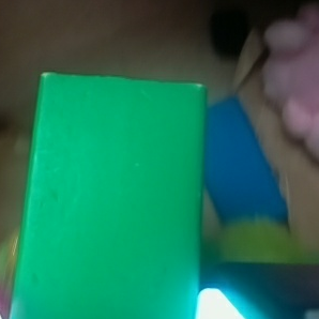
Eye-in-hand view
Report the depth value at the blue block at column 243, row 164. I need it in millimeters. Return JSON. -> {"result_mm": 173}
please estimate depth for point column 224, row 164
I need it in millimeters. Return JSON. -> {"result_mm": 173}
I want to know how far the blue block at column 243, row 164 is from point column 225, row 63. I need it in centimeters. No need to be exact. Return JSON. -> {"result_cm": 5}
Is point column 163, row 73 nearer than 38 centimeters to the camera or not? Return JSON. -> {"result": true}
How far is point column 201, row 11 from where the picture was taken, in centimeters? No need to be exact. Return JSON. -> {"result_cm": 18}
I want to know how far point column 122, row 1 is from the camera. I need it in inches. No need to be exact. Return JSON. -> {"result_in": 6}
